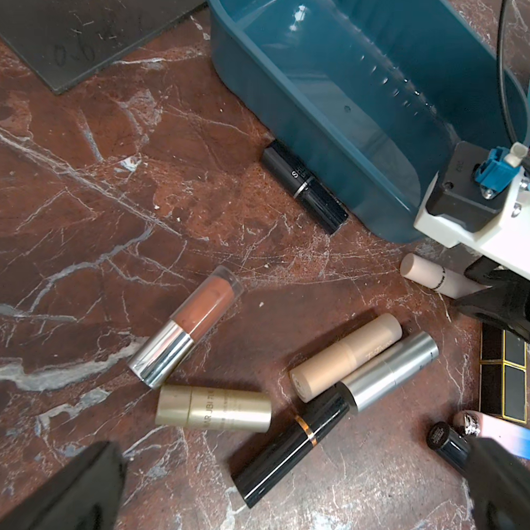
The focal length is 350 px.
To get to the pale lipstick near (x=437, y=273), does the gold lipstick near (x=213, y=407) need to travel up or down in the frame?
up
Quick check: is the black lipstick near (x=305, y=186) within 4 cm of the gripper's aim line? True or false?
True
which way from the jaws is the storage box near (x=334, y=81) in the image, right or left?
right
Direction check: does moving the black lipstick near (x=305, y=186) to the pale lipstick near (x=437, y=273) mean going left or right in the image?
right
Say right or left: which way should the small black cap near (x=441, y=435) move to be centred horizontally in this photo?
left
